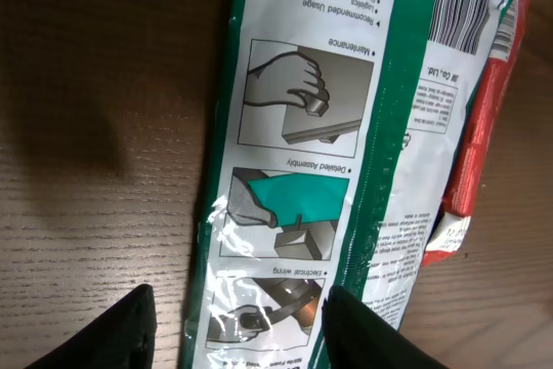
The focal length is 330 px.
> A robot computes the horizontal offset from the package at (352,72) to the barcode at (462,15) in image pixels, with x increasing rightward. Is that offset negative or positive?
positive
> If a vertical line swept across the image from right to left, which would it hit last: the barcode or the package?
the package
